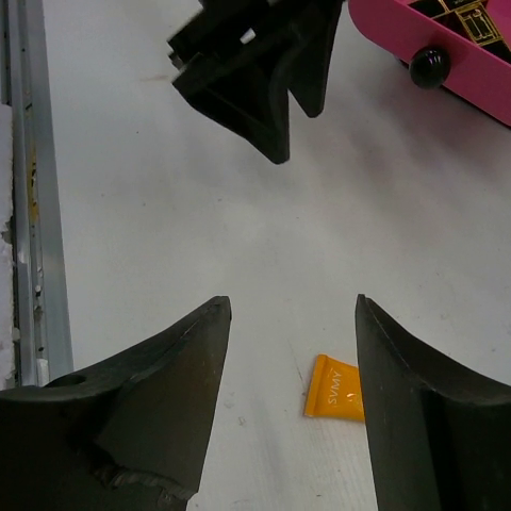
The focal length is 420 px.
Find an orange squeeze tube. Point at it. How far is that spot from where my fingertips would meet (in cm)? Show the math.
Where the fingertips would meet: pixel (291, 308), depth: about 14.9 cm
Orange squeeze tube: pixel (333, 396), depth: about 29.4 cm
Forward = object depth - fingertip depth = 29.4 - 14.9 = 14.5 cm
Right of the fingertips: about 2.4 cm
Down from the fingertips: about 7.9 cm
Total distance = sqrt(forward^2 + right^2 + down^2) = sqrt(14.5^2 + 2.4^2 + 7.9^2) = 16.7 cm
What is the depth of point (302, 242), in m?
0.365
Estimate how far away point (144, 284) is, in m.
0.333
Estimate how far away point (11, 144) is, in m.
0.381
